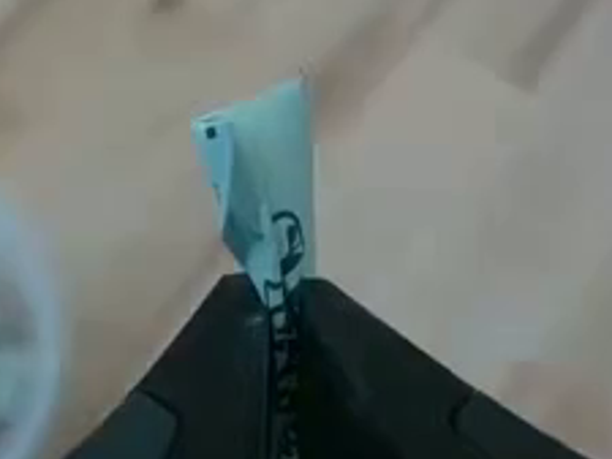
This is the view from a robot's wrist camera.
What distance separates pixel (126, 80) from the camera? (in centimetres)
about 31.2 cm

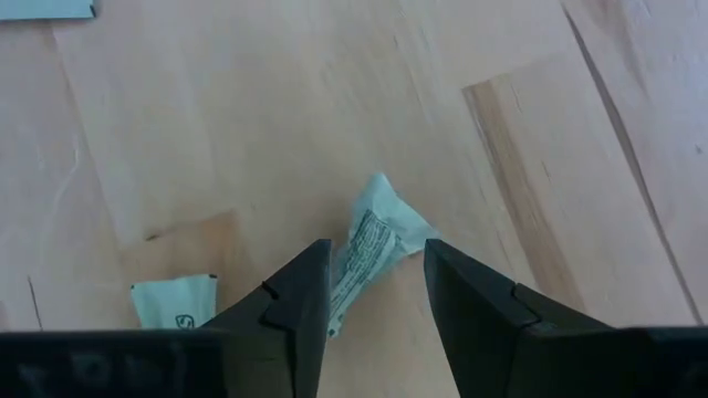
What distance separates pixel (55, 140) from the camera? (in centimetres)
about 12.8 cm

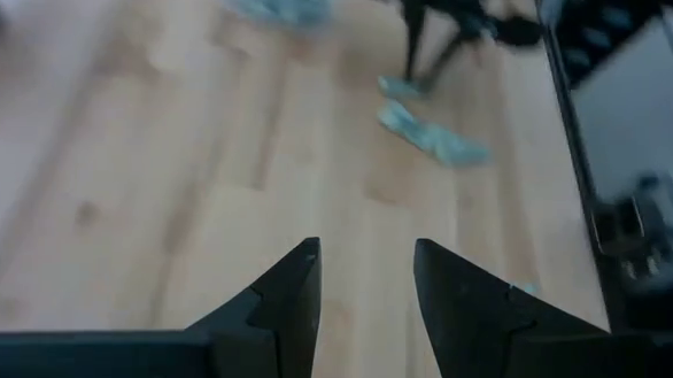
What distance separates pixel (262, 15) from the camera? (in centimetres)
about 40.0 cm

